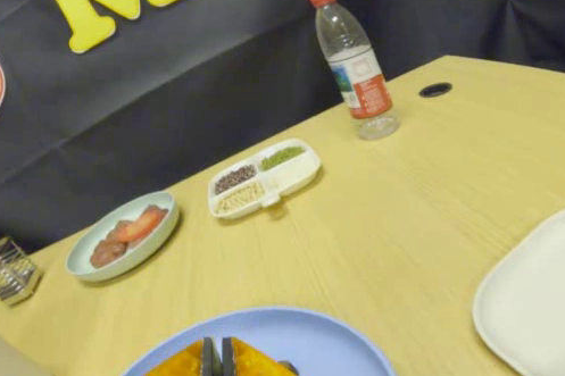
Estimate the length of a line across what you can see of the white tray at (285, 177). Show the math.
True span ≈ 16.7 cm
Opposite edges: (208, 201), (317, 156)
Apparent span = sqrt((317 - 208)^2 + (201 - 156)^2) = 118 px
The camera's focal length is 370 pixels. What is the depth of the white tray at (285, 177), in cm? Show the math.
Distance = focal length * true span / apparent span = 370 * 16.7 / 118 = 52.4 cm
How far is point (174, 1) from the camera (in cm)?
69.4
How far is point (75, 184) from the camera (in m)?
0.792
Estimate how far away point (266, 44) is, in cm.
73.9
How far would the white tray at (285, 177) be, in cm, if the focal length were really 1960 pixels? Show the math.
Distance = focal length * true span / apparent span = 1960 * 16.7 / 118 = 277.4 cm
